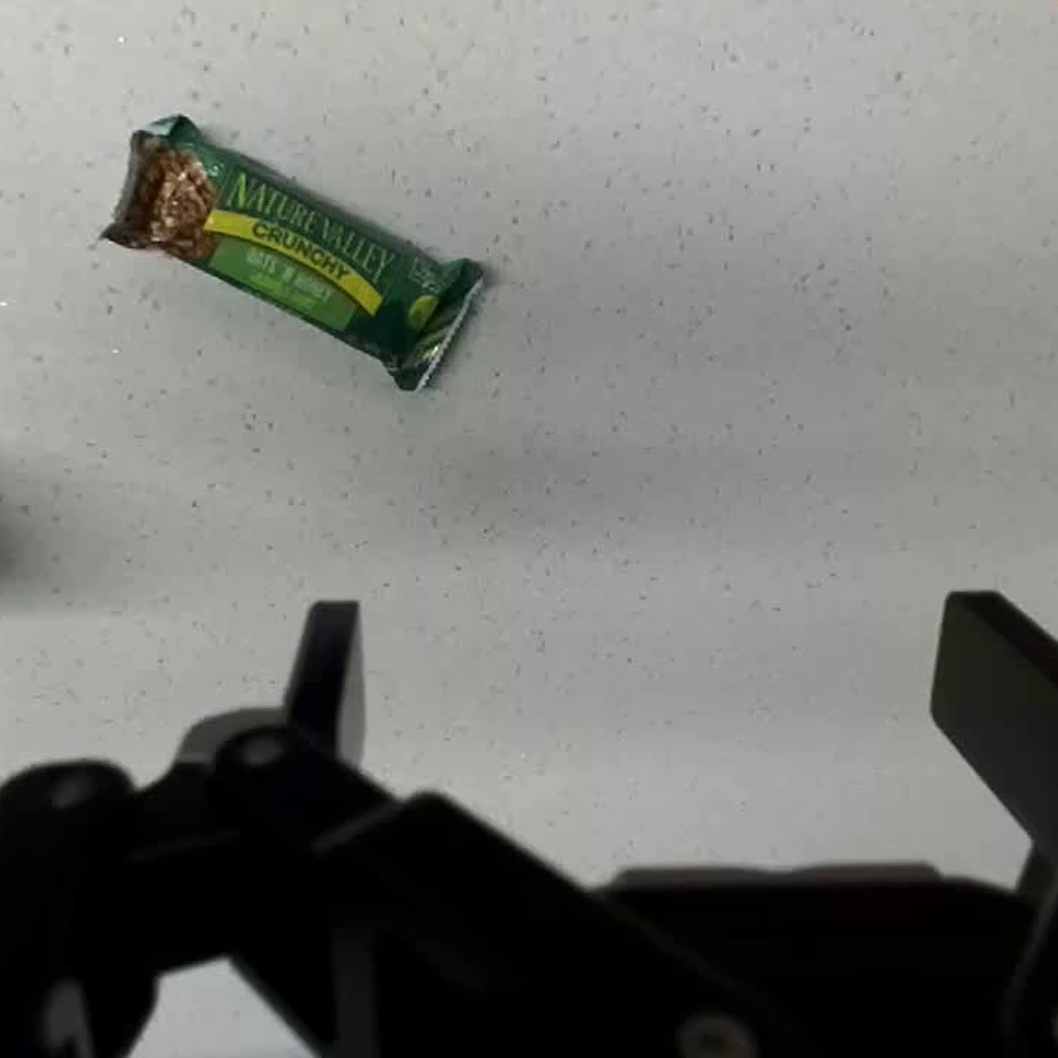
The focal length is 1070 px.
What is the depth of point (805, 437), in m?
0.471
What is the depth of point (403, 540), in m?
0.460
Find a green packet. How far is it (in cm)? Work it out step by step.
Position in the image: (213, 210)
Opposite edges: (130, 170), (453, 333)
Span in pixels = sqrt((453 - 130)^2 + (333 - 170)^2) = 362 px
Actual span: about 12.8 cm
Depth = focal length * actual span / span in pixels = 1070 * 12.8 / 362 = 37.8 cm
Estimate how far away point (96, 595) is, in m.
0.447
